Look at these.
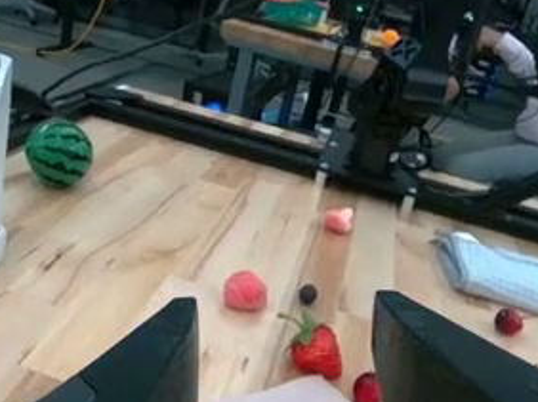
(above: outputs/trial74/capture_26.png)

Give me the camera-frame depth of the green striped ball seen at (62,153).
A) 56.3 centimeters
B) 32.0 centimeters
A) 56.3 centimeters
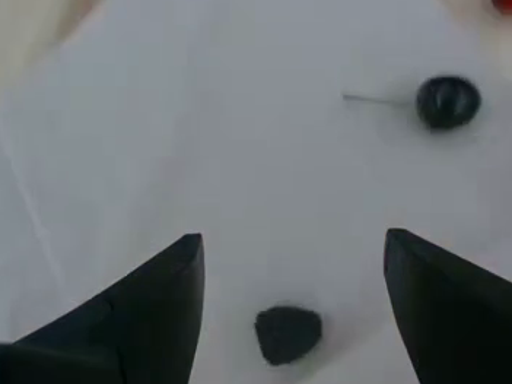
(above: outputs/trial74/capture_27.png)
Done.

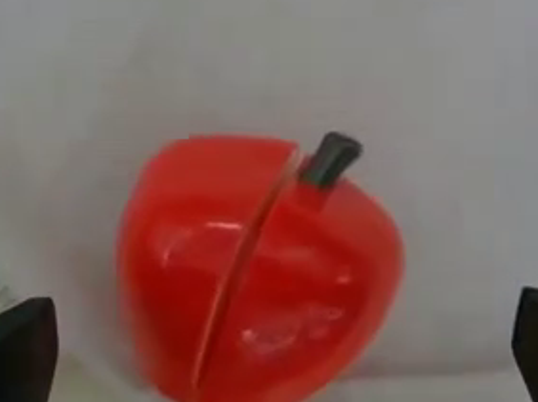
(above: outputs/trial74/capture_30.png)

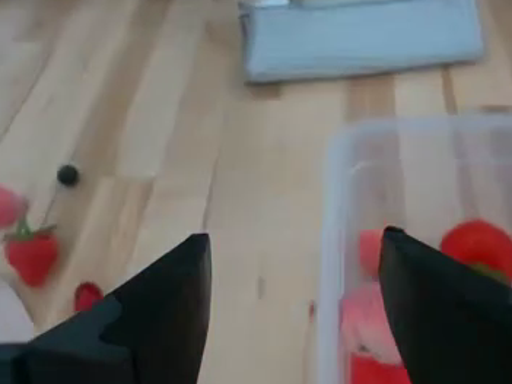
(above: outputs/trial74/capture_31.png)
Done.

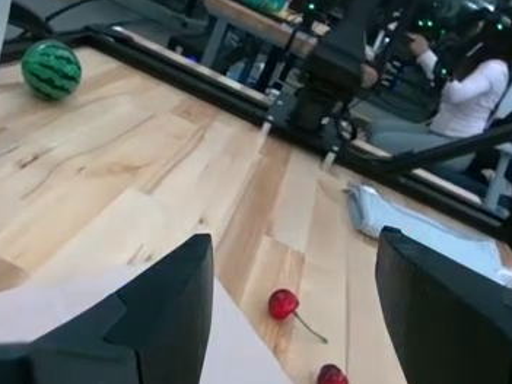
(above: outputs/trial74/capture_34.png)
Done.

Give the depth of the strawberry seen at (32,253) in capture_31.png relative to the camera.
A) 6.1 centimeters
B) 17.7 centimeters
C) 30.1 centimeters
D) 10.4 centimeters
C) 30.1 centimeters
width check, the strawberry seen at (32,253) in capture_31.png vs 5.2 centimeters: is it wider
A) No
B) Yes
A) No
